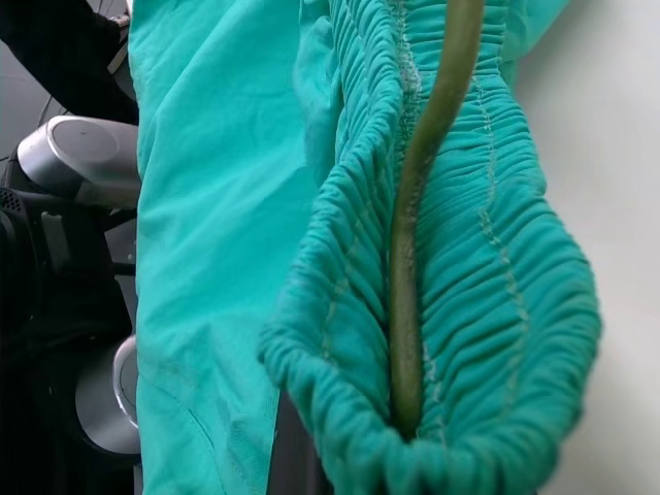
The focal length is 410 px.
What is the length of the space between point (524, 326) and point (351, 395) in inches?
1.22

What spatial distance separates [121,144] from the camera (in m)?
0.396

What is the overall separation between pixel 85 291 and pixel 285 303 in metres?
0.298

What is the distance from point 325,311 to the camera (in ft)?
0.230

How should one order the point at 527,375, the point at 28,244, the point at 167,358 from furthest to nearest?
the point at 28,244 > the point at 167,358 > the point at 527,375

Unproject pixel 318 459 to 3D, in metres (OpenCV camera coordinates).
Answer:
(-0.001, 0.032, 0.061)

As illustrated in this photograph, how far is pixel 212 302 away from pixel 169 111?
0.282 ft

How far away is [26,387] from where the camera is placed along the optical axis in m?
0.272

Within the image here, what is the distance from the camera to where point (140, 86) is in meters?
0.210

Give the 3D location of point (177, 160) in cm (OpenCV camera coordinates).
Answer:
(-6.0, -3.5, 16.3)

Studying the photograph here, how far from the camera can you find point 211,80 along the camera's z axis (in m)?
0.160

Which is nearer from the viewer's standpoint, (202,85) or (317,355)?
(317,355)

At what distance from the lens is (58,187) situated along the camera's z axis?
1.171ft

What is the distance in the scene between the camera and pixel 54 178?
1.163 feet

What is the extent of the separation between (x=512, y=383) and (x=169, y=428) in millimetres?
115

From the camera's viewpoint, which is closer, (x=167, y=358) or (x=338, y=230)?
(x=338, y=230)

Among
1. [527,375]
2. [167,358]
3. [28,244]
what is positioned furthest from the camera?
[28,244]

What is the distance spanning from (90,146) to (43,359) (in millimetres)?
196

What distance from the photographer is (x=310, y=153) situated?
120 mm

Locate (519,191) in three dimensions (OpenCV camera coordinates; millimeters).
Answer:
(36, -11, 77)

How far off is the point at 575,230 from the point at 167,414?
0.505 feet

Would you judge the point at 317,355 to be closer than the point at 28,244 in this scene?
Yes

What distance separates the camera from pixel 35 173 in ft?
1.157
